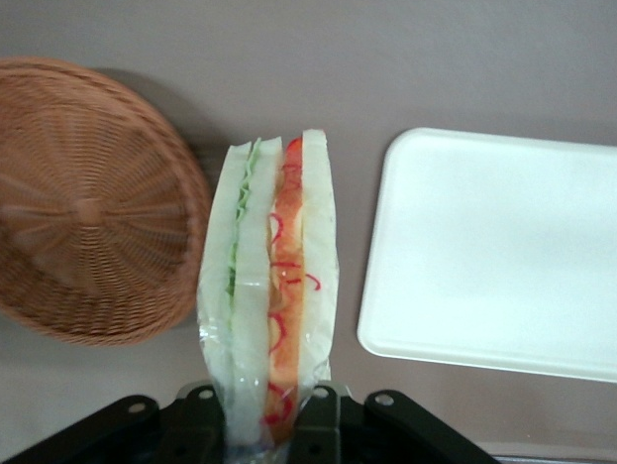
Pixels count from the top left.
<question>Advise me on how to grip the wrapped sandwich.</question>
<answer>Hold it gently by its sides so the soft bread and filling don't get squashed.</answer>
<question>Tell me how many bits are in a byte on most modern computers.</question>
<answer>Eight bits</answer>
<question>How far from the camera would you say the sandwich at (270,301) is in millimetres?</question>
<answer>105</answer>
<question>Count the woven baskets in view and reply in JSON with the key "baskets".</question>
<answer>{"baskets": 1}</answer>
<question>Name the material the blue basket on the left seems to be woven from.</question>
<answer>The basket is brown, and looks like wicker.</answer>
